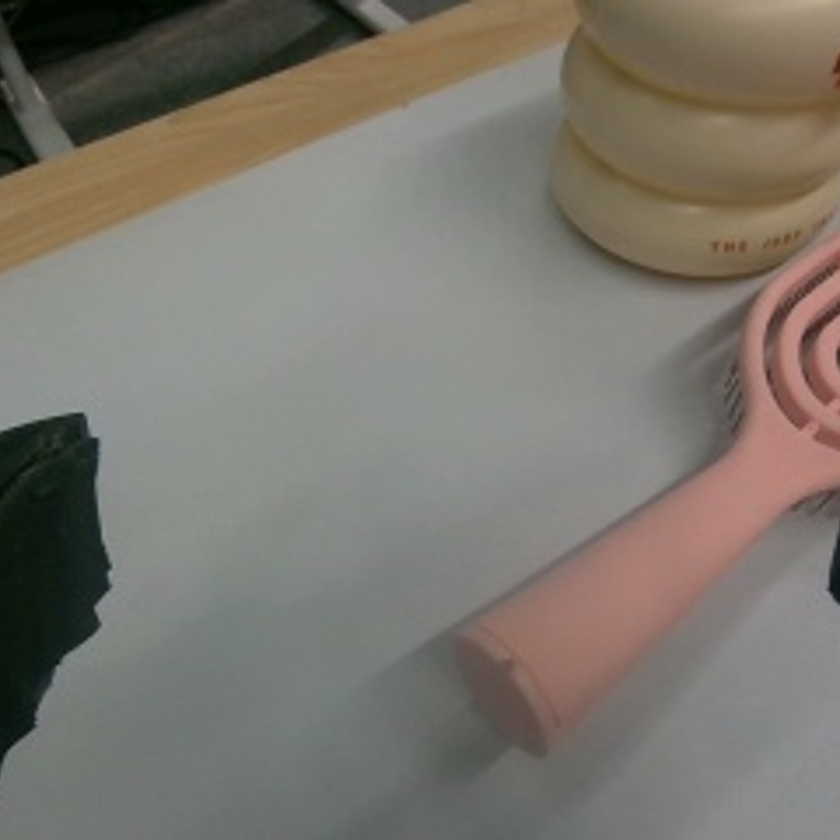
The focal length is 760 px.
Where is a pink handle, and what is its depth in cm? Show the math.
Pixel: (551, 645)
Edges: (592, 543), (671, 623)
Size in the image = √((671 − 592)² + (623 − 543)²) = 112 px
True size ≈ 2.4 cm
Distance = focal length × true size ÷ size in the image = 760 × 2.4 ÷ 112 = 16.3 cm
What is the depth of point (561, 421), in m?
0.233
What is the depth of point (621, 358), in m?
0.247
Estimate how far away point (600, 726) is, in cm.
17.9
